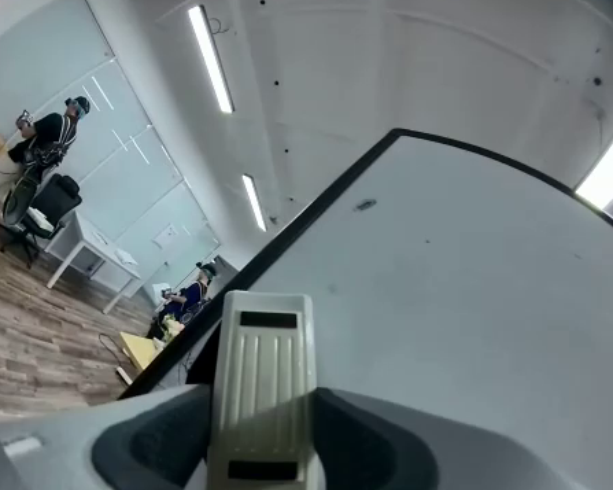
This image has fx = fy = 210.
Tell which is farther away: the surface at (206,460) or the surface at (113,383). surface at (113,383)
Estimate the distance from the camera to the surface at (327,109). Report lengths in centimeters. 278
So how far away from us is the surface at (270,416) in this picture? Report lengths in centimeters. 7
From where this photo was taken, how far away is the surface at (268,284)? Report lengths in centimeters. 17
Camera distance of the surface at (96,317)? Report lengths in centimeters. 189
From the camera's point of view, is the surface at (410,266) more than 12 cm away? yes
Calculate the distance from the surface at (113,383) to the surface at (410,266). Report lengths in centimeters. 270
